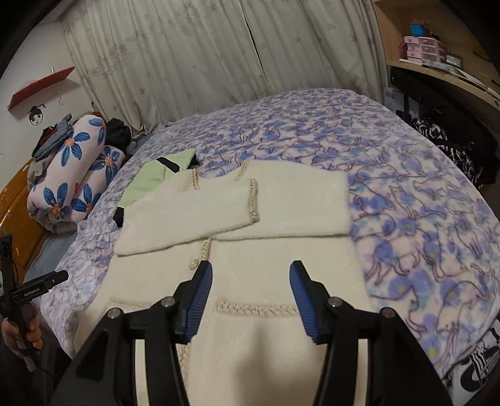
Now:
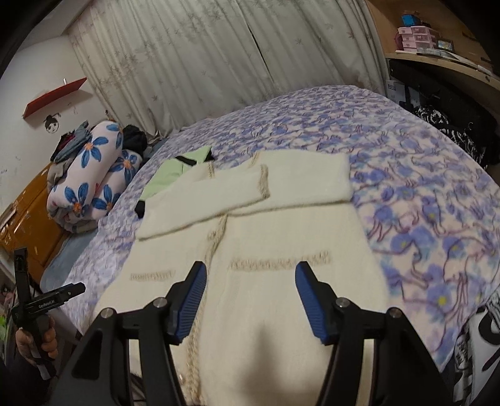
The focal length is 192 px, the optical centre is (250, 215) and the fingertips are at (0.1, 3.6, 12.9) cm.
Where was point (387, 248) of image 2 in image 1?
[384, 293]
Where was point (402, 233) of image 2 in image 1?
[400, 275]
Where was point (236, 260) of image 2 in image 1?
[221, 299]
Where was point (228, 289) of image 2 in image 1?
[214, 334]
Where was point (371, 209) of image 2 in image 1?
[371, 244]
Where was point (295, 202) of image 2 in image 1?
[288, 232]
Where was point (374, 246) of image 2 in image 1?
[372, 290]
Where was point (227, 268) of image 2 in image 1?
[212, 308]
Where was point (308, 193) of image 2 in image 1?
[303, 221]
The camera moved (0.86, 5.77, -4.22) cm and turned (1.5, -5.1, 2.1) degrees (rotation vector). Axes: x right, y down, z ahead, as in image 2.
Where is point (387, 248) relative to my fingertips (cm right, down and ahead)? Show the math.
In image 1: (384, 293)
Lens distortion: too large to triangulate
Estimated depth: about 22.4 cm
Right of the camera: about 19.9 cm
Down from the camera: about 4.8 cm
Offset = (right, down, depth) - fingertips = (19.9, 4.8, 22.4) - (0.1, 3.6, 12.9) = (19.8, 1.2, 9.5) cm
Would closing now pinch that exact spot? no
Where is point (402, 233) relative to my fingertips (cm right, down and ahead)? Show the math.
In image 1: (400, 275)
Lens distortion: too large to triangulate
Estimated depth: about 22.5 cm
Right of the camera: about 23.2 cm
Down from the camera: about 2.8 cm
Offset = (right, down, depth) - fingertips = (23.2, 2.8, 22.5) - (0.1, 3.6, 12.9) = (23.1, -0.8, 9.6) cm
Would closing now pinch that exact spot? no
